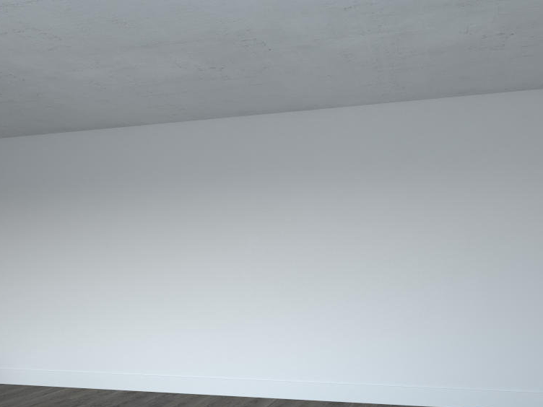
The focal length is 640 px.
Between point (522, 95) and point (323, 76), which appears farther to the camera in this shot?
point (522, 95)

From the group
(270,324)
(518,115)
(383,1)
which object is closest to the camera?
(383,1)

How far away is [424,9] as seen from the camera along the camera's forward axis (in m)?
4.50

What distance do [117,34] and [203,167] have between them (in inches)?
114

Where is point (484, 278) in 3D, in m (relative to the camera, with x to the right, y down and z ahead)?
(2.17, 0.77, 6.61)

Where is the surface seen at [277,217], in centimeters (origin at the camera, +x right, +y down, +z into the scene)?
(7, 16, 726)

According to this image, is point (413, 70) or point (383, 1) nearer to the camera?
point (383, 1)

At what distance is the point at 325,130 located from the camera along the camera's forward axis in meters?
7.20

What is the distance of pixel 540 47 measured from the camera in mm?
5358

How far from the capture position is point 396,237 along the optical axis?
271 inches

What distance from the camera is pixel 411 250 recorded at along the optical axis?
22.4 feet

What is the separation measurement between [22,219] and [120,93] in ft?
9.27

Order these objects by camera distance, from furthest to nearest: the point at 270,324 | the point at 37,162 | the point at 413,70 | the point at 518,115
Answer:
1. the point at 37,162
2. the point at 270,324
3. the point at 518,115
4. the point at 413,70

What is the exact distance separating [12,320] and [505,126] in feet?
20.8

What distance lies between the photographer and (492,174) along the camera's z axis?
21.9 ft

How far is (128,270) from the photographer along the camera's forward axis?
7721mm

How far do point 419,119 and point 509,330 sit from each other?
7.75 feet

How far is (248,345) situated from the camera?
7.22 meters

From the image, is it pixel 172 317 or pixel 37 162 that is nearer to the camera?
pixel 172 317

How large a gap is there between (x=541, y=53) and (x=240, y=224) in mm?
3540

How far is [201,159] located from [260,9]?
132 inches

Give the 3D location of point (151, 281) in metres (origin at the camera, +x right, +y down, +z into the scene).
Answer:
(-1.44, 0.93, 7.62)

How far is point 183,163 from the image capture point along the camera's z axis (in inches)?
301
